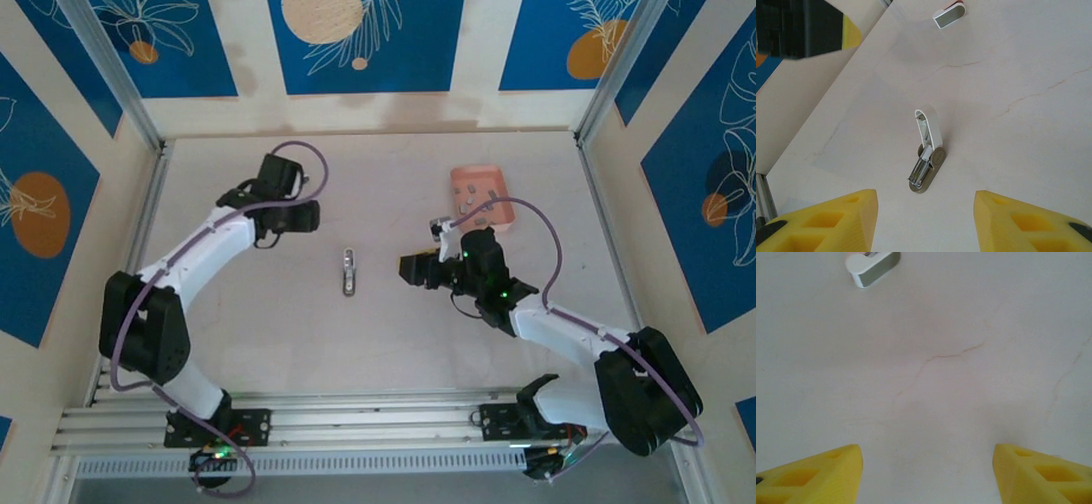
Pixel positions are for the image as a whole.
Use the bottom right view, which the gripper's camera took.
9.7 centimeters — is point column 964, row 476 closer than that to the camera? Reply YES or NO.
NO

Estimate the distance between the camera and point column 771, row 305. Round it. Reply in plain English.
Point column 771, row 305 is at a depth of 24 centimeters.

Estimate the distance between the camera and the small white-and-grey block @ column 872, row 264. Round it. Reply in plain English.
The small white-and-grey block @ column 872, row 264 appears at a camera distance of 23 centimeters.

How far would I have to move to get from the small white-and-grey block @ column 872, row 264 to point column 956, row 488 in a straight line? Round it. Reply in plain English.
Taking depth into account, the small white-and-grey block @ column 872, row 264 and point column 956, row 488 are 26 centimeters apart.

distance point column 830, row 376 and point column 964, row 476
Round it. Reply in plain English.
Point column 830, row 376 and point column 964, row 476 sit about 19 centimeters from each other.

